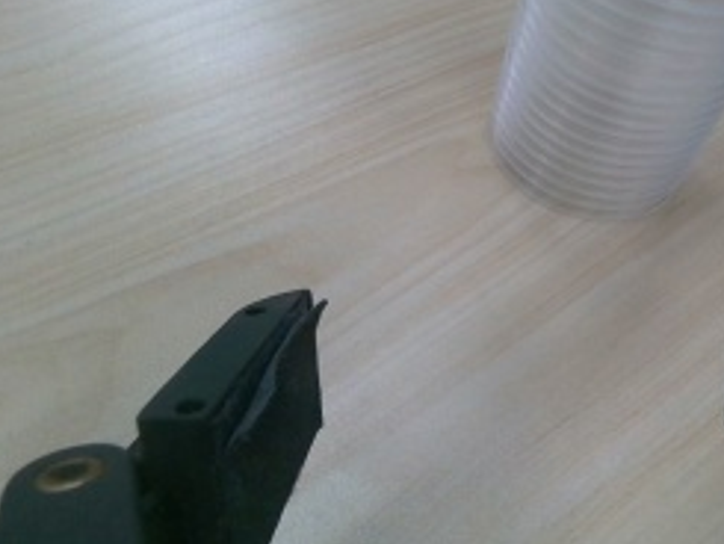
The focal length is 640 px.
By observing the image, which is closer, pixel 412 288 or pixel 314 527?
pixel 314 527

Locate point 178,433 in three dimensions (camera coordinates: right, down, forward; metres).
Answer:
(-0.019, 0.017, 0.070)

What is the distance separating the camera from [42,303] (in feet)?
0.60

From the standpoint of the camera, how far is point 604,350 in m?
0.17

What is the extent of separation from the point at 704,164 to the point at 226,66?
0.572ft

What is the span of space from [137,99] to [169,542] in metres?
0.18

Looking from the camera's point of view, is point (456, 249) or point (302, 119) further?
point (302, 119)

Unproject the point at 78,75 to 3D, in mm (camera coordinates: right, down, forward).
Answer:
(-93, -65, 232)

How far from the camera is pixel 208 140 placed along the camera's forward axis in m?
0.22

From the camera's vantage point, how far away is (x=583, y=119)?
0.575ft

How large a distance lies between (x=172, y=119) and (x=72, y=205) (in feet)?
0.14

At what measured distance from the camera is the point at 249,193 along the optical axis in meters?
0.20

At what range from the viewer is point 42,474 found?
0.233 ft

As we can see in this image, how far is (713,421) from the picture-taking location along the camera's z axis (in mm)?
162

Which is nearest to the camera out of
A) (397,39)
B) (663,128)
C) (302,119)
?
(663,128)

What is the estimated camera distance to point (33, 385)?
0.553 feet

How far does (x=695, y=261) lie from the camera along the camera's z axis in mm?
192

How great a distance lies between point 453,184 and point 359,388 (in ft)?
0.25

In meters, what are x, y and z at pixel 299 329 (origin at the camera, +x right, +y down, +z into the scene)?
(-0.008, 0.008, 0.093)

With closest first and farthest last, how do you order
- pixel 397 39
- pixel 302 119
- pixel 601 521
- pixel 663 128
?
1. pixel 601 521
2. pixel 663 128
3. pixel 302 119
4. pixel 397 39

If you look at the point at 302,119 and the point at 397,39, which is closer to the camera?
the point at 302,119

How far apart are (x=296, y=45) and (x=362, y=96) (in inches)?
1.38

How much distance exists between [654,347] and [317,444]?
0.322 ft
